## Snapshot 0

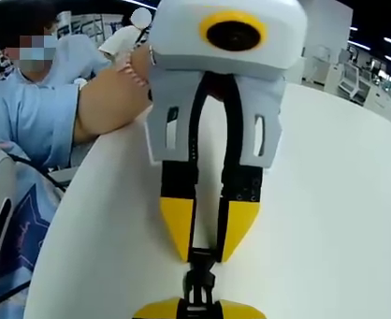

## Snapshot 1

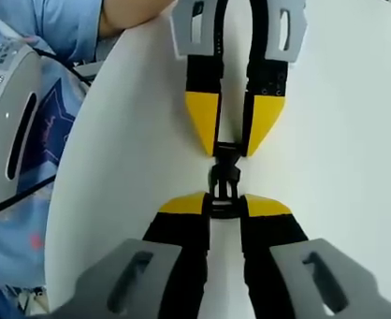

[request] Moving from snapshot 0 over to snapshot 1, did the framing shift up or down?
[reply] down
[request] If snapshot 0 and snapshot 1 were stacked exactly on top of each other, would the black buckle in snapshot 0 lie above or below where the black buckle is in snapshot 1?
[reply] below
